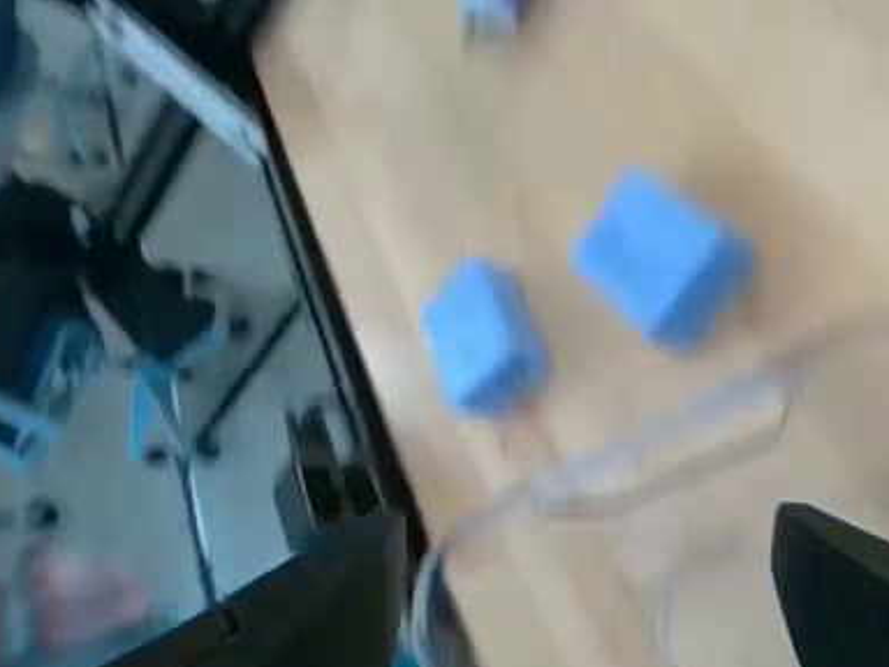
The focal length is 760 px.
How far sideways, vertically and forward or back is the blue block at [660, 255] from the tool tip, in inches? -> right: 1.5 / up: 0.5 / forward: 7.1
